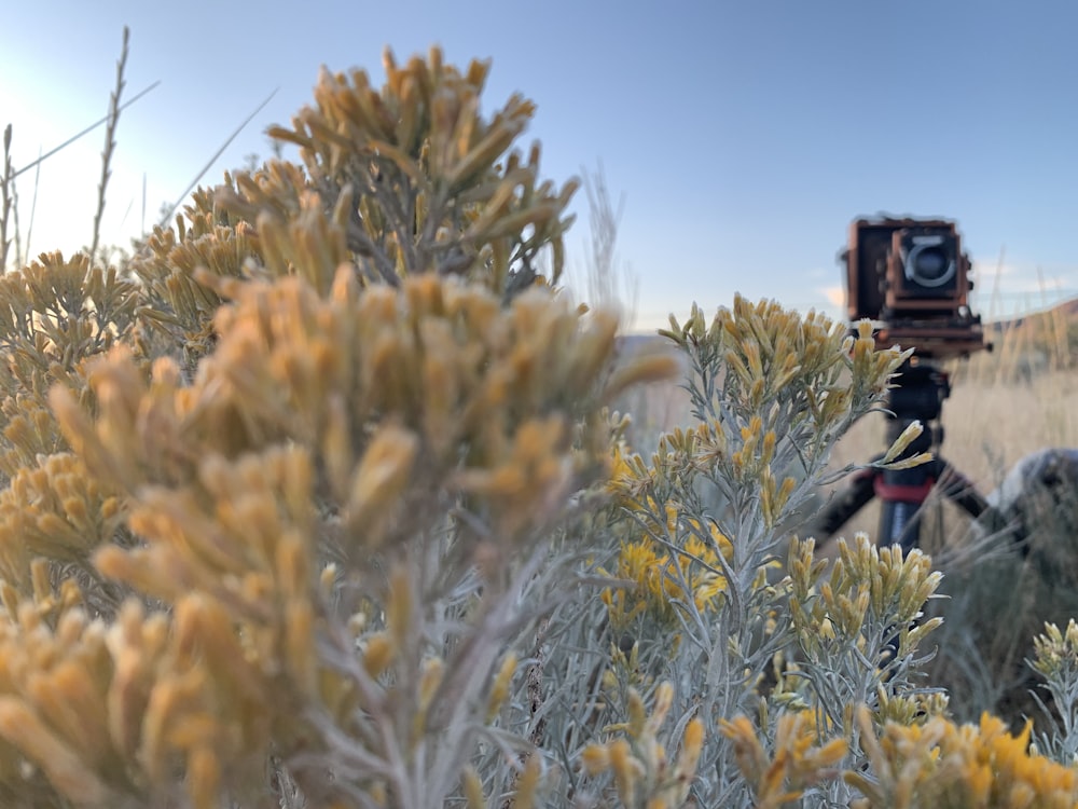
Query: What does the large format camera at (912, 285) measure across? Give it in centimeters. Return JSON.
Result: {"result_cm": 22.8}
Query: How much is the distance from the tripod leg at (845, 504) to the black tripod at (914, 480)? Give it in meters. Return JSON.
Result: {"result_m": 0.248}
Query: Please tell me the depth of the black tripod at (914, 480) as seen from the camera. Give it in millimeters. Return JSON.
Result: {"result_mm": 1574}
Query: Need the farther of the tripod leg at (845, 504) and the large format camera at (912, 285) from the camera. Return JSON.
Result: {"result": "tripod leg"}
